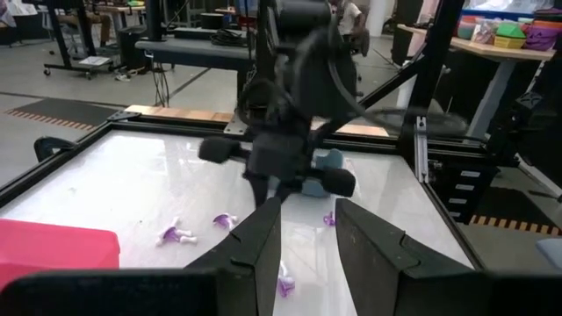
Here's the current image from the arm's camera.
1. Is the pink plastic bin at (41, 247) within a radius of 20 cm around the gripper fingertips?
No
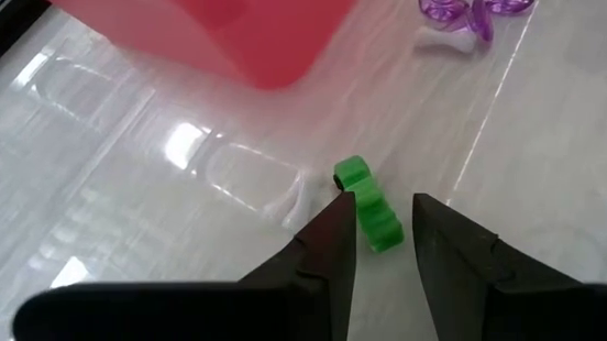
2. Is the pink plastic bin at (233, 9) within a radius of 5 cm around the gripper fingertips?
No
